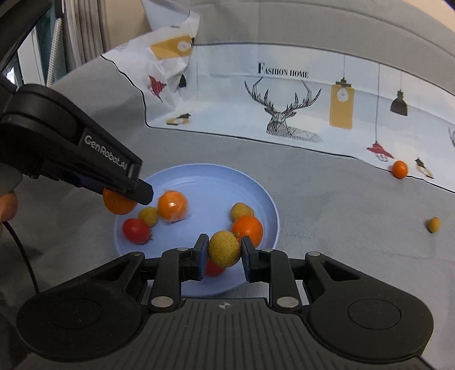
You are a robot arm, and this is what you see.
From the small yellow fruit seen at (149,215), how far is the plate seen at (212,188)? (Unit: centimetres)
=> roughly 9.9cm
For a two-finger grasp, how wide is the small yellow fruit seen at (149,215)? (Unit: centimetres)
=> roughly 2.4cm
